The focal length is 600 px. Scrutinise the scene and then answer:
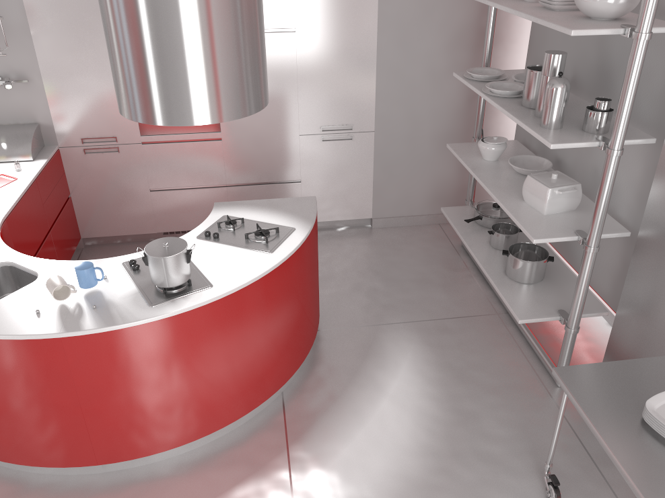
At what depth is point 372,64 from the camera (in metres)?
4.49

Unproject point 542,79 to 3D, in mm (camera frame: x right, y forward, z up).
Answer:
(1079, 3070, 873)

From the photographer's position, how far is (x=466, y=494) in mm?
2796

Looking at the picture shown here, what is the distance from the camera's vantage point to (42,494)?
9.25 ft

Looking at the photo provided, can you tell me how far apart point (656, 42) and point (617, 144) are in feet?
2.01

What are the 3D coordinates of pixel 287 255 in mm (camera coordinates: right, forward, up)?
(-229, 3011, -31)

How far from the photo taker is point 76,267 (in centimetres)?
269

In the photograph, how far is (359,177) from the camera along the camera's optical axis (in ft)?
16.2

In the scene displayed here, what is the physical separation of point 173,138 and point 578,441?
11.3 feet

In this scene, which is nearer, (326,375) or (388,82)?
(326,375)

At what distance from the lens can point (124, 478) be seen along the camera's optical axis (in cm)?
290

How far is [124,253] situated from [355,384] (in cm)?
239

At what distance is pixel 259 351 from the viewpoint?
3031 millimetres

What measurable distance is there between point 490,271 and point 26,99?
3435mm

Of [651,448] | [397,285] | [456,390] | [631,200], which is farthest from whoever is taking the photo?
[397,285]

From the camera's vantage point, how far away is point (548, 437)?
3.09 metres

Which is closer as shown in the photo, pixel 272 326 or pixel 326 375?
pixel 272 326

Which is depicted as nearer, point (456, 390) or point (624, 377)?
point (624, 377)

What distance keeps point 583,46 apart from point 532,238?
4.27ft

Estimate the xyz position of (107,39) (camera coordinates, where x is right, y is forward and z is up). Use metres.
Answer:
(-0.88, 2.34, 0.82)

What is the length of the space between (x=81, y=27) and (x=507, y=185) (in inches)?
120

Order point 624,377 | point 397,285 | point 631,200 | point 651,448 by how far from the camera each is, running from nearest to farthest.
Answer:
point 651,448 < point 624,377 < point 631,200 < point 397,285

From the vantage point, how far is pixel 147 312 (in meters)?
2.58
